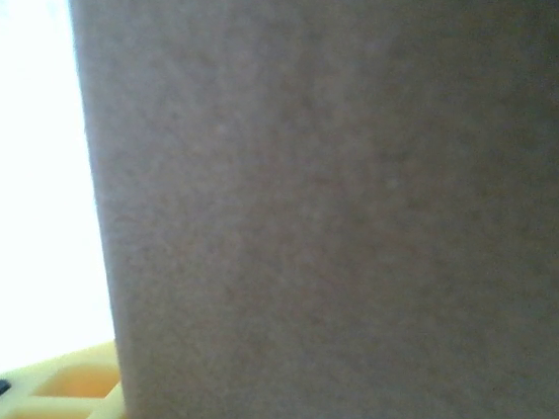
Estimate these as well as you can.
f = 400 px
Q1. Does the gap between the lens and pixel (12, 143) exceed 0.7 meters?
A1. No.

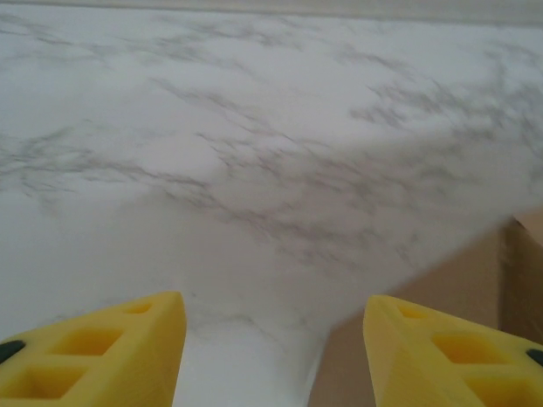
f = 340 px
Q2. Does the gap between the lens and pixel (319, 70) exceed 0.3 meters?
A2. Yes.

